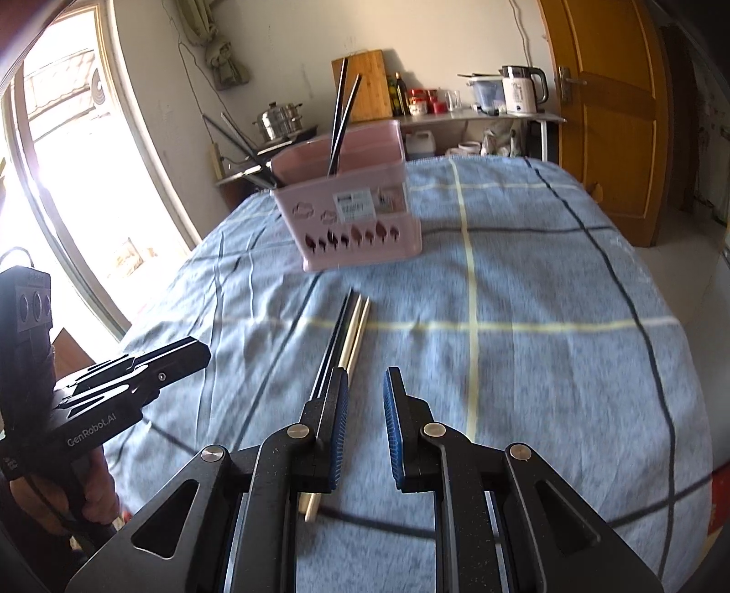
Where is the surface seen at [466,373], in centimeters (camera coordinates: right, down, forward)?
(7.4, 4.8, 18.8)

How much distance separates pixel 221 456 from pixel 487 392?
16.7cm

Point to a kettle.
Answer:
(522, 88)

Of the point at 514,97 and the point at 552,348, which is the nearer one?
the point at 552,348

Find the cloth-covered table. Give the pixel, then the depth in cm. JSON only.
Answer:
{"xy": [524, 297], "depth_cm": 21.9}

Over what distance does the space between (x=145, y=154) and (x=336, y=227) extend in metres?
1.480

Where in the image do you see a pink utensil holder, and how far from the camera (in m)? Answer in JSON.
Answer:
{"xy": [353, 214], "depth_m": 0.284}

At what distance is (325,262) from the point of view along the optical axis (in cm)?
33.3

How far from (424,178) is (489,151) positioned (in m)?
1.123

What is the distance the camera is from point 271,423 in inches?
7.86

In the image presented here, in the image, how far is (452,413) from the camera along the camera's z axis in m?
0.171

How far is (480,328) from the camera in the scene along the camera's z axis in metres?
0.212

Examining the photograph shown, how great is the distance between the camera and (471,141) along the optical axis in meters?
1.355

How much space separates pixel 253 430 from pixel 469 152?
1.586 meters

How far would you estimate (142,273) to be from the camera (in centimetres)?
282.9

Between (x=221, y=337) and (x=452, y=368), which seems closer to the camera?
(x=452, y=368)

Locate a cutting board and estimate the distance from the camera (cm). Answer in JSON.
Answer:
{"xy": [370, 82], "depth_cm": 119.8}

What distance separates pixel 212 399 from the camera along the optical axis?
0.750ft

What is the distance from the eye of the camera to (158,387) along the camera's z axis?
0.131 metres

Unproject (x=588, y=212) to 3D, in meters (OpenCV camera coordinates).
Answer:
(0.316, -0.131, 0.283)

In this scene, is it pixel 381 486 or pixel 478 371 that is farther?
pixel 478 371
